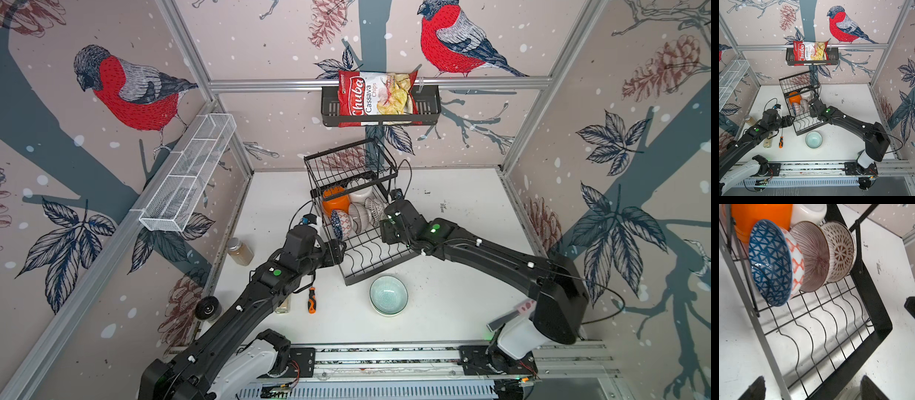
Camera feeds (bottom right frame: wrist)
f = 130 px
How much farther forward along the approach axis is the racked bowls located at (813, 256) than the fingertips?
Something like 220 mm.
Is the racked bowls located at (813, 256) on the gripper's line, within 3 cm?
no
